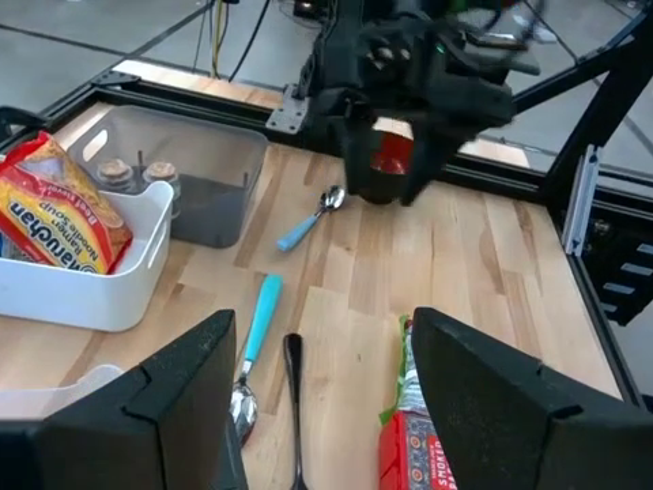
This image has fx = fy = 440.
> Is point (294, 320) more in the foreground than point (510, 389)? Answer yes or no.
No.
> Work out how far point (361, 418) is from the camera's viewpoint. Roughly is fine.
The camera is 15 inches from point (361, 418).
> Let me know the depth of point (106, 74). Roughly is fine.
28 inches.
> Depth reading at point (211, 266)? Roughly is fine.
Maybe 18 inches.
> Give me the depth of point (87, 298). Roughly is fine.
13 inches from the camera.
